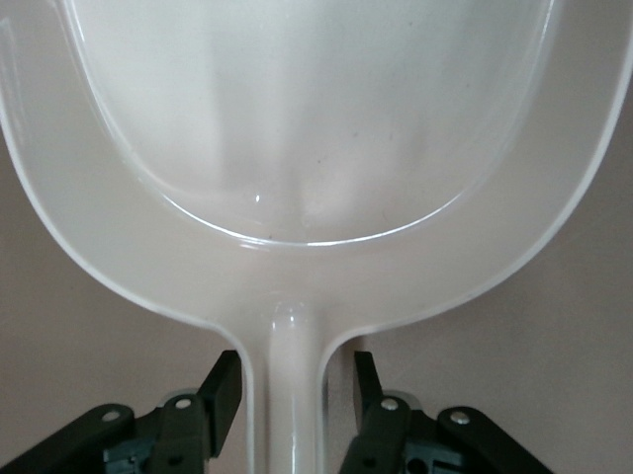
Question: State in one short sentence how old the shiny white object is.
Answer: I can't tell its age from the photo.

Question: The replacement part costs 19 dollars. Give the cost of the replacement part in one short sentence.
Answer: The replacement part costs 19 dollars.

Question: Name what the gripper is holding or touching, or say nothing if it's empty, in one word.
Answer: Nothing

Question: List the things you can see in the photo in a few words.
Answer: White pan-like object, black gripper fingers, plain greyish-brown surface

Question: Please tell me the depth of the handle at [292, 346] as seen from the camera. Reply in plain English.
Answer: The camera is 6.0 inches from the handle at [292, 346].

